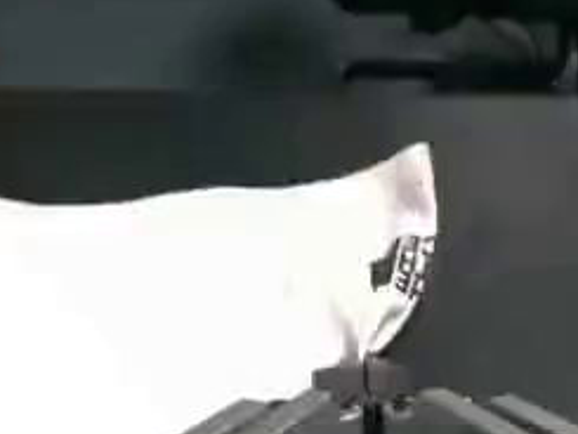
From this vantage point, how far off is pixel <336, 312>?

24.2 centimetres

Does pixel <447, 130> sit beyond the 50 centimetres mark from the camera?

no

For my depth test, please say which of pixel <376, 303> and pixel <314, 135> is the farther object.

pixel <314, 135>

So how far away from us is pixel <272, 31> in this picture?

232.1 centimetres

